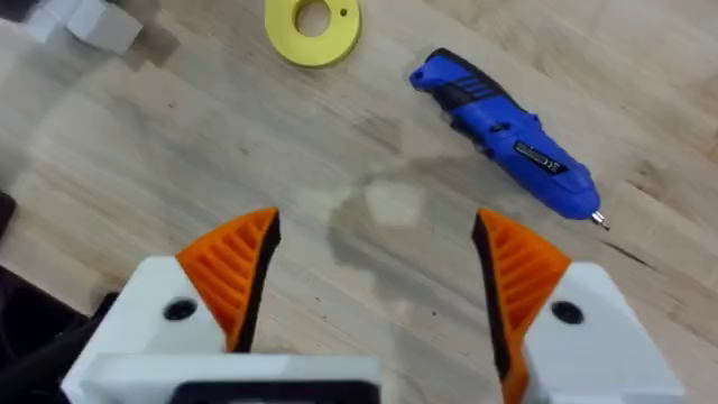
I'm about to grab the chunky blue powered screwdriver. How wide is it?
53mm, roughly.
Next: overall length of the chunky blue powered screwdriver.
It measures roughly 198mm.
